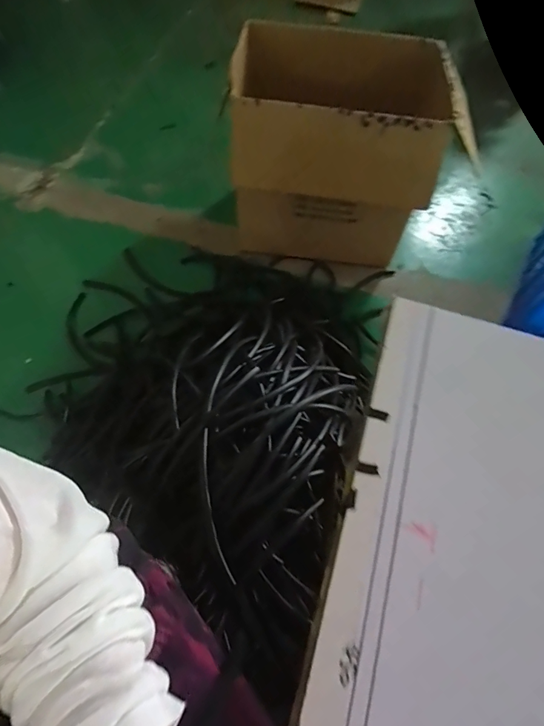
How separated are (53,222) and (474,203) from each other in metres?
1.52

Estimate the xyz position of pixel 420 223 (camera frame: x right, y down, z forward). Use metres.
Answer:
(0.527, -0.495, 1.426)

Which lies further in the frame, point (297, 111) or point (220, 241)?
point (220, 241)

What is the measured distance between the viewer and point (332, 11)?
81.88 inches

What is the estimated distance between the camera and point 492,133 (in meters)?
1.74

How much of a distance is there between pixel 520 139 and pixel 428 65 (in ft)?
2.76

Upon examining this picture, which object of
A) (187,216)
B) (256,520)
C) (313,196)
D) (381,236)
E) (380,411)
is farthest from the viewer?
(187,216)

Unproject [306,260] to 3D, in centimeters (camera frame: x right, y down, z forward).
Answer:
(11.2, -33.6, 131.8)

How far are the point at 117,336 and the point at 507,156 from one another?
5.432 feet

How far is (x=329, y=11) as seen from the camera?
2068mm

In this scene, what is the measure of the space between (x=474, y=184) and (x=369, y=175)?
2.465 ft

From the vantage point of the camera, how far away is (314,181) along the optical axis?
1.05 metres

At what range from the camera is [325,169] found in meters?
1.02

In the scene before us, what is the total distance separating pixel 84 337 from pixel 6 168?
0.81 metres

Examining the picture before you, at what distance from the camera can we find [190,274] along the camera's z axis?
1.26 m

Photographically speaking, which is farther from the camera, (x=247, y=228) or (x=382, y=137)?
(x=247, y=228)

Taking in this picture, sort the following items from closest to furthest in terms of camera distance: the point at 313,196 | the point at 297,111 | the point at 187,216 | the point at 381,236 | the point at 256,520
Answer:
the point at 256,520
the point at 297,111
the point at 313,196
the point at 381,236
the point at 187,216

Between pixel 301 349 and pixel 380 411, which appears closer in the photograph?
pixel 380 411

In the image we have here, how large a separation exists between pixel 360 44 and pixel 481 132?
1.01 meters

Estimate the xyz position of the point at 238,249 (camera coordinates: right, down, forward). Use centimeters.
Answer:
(-11.1, -37.9, 135.0)

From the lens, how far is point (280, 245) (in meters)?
1.30

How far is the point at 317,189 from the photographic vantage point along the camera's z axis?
3.504 feet

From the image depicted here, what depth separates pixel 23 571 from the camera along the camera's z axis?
0.22 m
